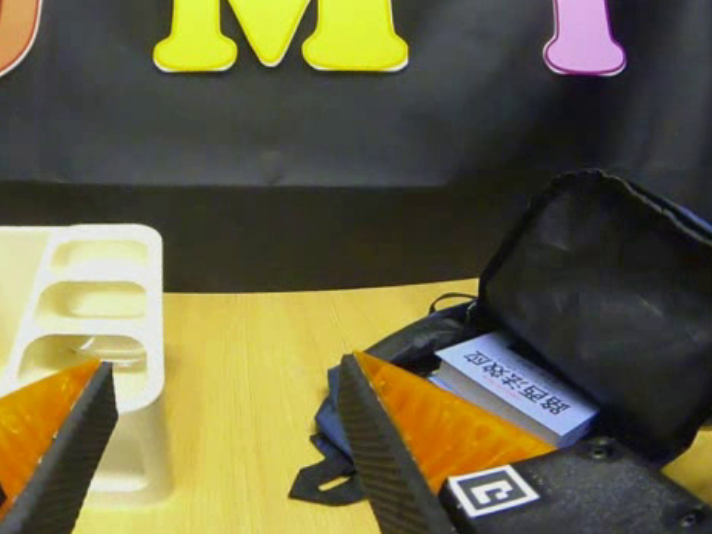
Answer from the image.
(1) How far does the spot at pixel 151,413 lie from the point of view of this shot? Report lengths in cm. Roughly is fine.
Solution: 26cm
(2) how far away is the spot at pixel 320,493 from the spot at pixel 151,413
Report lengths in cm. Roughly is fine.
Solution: 17cm
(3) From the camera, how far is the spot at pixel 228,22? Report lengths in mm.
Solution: 540mm
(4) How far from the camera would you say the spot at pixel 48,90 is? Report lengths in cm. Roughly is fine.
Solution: 52cm
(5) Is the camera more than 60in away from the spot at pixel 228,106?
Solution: no
